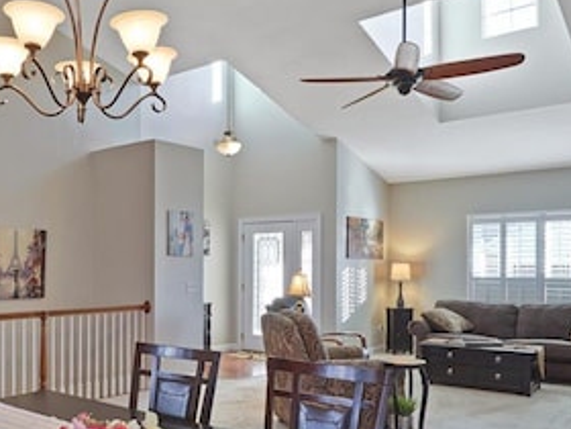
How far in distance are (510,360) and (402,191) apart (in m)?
4.03

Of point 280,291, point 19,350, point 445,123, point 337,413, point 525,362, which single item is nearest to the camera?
point 337,413

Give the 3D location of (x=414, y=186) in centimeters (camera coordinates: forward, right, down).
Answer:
(1023, 193, -38)

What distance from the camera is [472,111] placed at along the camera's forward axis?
7.81 metres

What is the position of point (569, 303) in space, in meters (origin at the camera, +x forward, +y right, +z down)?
(8.71, 3.59, 1.20)

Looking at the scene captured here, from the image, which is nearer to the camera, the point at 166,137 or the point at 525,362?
the point at 525,362

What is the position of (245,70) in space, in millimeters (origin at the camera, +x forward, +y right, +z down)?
(7167, -496, -1597)

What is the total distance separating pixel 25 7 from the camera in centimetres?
268

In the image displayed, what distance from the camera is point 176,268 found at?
6569 millimetres

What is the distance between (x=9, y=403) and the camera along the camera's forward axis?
8.09 feet

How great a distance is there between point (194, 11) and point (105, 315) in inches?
120

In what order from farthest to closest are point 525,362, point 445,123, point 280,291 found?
1. point 280,291
2. point 445,123
3. point 525,362

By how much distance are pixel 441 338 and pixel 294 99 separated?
132 inches

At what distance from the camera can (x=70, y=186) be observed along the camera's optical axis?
663 centimetres

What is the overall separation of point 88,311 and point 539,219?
6430 mm

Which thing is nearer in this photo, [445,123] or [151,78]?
[151,78]

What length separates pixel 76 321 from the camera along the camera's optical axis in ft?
17.9

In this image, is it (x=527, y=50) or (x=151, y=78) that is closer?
(x=151, y=78)

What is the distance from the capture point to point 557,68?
7315 millimetres

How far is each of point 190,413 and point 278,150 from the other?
24.1ft

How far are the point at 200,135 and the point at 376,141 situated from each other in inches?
103

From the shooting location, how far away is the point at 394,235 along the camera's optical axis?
1032cm

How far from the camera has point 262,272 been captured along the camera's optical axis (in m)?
9.77
